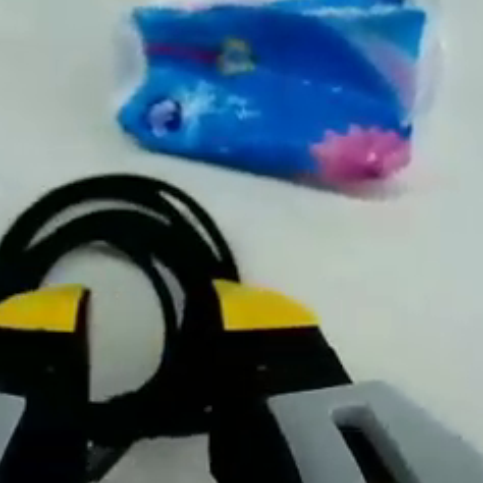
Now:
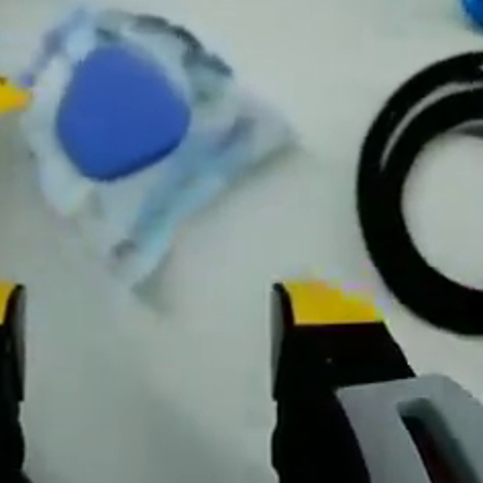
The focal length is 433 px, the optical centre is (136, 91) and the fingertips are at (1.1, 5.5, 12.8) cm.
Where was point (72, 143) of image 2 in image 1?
out of view
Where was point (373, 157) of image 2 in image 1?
[1, 273]
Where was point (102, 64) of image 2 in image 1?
out of view
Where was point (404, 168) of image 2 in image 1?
[34, 282]
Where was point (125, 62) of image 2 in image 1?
out of view
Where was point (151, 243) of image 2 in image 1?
out of view
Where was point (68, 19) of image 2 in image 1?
out of view
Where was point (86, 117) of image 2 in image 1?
out of view
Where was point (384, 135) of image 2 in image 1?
[13, 253]
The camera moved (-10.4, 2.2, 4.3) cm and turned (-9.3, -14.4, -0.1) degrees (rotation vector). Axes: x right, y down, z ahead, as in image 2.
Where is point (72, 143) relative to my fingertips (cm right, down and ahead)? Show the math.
Same point in image 1: out of view, so can't triangulate
Depth ≈ 26.3 cm
Right of the camera = (x − centre x) × depth ÷ focal length = (72 − 136) × 26.3 ÷ 433 = -3.9 cm
Down from the camera = (y − centre y) × depth ÷ focal length = (143 − 91) × 26.3 ÷ 433 = 3.2 cm
Offset = (right, down, depth) − fingertips = (-3.9, 3.2, 26.3) − (1.1, 5.5, 12.8) = (-5.0, -2.3, 13.5) cm
Between the fingers? no
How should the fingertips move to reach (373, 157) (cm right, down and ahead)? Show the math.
Same point in image 1: (1, 273)
Lens distortion: too large to triangulate
Depth ≈ 14.8 cm
Right of the camera ≈ 9.2 cm
Down from the camera ≈ 2.6 cm
Offset = (right, down, depth) − fingertips = (9.2, 2.6, 14.8) − (1.1, 5.5, 12.8) = (8.1, -2.9, 2.0) cm
Between the fingers? no
